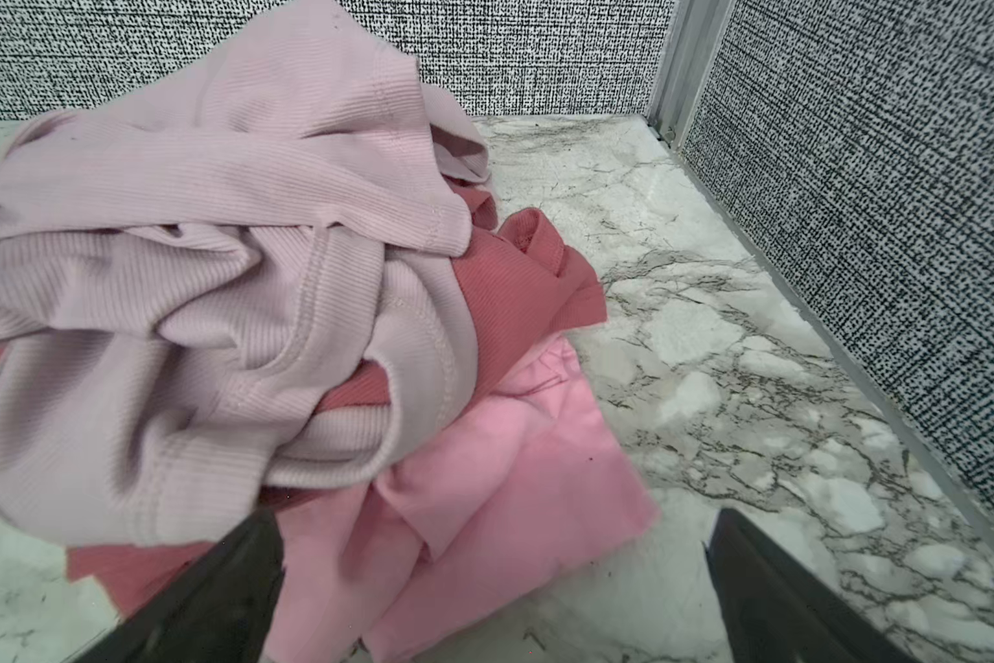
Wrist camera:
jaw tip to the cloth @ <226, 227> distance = 5 inches.
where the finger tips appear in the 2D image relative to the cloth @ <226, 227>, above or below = Below.
